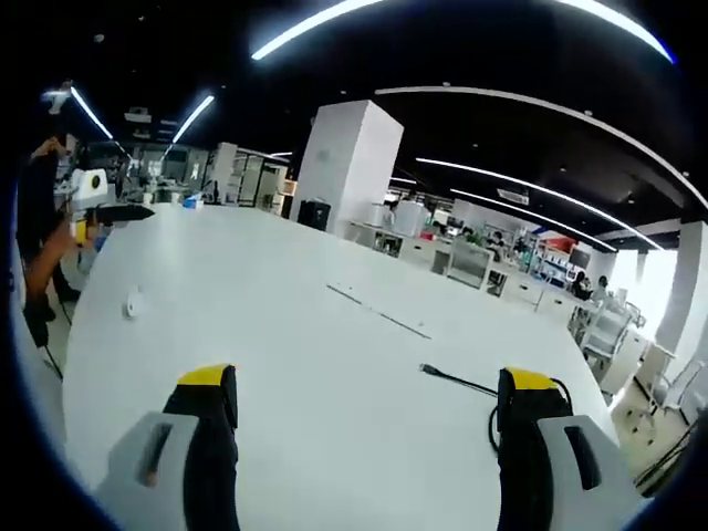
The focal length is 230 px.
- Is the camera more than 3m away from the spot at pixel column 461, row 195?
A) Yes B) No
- A
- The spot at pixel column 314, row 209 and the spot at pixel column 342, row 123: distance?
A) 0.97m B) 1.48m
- B
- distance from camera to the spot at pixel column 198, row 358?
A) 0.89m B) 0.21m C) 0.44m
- B
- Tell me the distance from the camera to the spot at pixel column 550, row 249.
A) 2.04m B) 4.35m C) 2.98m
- B
